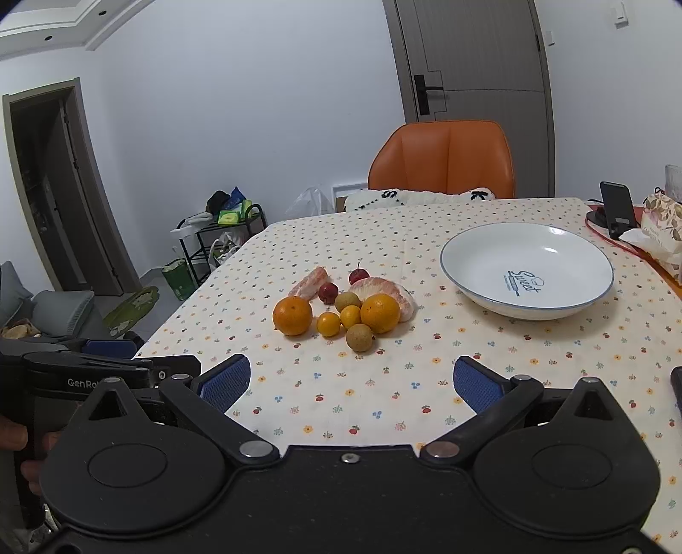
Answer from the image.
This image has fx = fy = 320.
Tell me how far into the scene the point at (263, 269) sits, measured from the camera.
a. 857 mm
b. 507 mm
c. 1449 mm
b.
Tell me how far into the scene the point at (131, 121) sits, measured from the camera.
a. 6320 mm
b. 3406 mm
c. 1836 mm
c.
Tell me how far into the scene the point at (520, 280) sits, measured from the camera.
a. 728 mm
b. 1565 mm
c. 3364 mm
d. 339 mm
d.
